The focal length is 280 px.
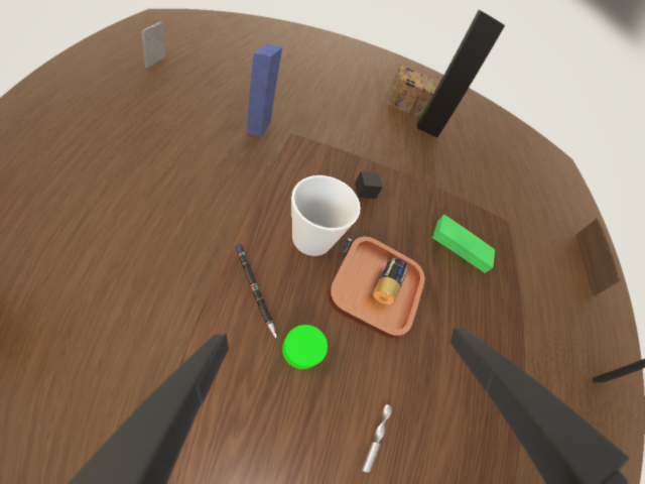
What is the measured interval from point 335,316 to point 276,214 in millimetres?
178

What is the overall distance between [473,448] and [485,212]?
486 millimetres

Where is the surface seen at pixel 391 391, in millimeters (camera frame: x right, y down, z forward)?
(90, 196, 326)

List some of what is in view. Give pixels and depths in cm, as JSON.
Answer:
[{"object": "block", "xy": [368, 185], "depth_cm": 46.3}, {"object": "cup", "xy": [324, 211], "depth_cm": 41.6}, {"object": "tray", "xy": [363, 281], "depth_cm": 40.0}, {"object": "cylinder", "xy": [304, 347], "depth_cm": 30.5}, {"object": "bolt", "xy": [347, 245], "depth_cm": 42.1}, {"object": "battery", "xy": [390, 281], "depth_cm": 37.2}]

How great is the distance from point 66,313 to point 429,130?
3010 millimetres

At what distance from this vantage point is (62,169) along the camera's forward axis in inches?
51.24

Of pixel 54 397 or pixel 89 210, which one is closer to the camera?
pixel 54 397

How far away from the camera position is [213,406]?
0.883 feet

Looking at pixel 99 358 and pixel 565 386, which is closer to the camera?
pixel 99 358

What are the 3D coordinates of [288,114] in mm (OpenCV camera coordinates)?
(-264, -996, 2036)

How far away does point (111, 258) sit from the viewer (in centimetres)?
114.0

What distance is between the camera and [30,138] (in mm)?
1346

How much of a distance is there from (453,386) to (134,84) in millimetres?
3006

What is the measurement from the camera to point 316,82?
2.44m

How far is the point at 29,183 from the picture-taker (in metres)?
1.17

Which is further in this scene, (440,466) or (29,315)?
(29,315)

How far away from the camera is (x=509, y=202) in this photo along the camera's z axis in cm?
220.2

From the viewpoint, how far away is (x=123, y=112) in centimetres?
169.2
